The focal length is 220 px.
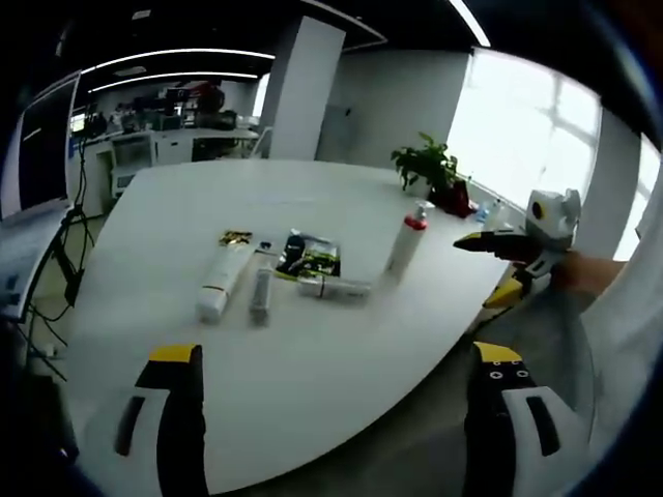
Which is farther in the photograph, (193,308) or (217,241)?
(217,241)

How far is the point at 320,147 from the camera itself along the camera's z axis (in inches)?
151.10

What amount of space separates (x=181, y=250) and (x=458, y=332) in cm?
55.2

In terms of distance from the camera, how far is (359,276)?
422 millimetres

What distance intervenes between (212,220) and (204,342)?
337 mm

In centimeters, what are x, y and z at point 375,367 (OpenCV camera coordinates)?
(5.3, 15.9, 26.1)

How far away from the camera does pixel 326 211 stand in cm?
65.2

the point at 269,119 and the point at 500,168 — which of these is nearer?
the point at 500,168

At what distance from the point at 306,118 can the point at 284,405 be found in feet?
10.415

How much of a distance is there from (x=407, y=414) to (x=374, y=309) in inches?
7.27

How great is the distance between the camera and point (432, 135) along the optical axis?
2.310 meters

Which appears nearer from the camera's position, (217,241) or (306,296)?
(306,296)

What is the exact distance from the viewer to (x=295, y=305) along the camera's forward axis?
325 mm

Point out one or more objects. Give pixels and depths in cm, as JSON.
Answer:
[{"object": "potted plant", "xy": [429, 171], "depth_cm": 98.5}]

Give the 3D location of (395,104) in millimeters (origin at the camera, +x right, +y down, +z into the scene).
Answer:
(842, -2058, 2556)

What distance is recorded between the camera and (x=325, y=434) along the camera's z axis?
0.564ft

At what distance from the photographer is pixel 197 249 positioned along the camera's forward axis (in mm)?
373

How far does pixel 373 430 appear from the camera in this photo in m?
0.196
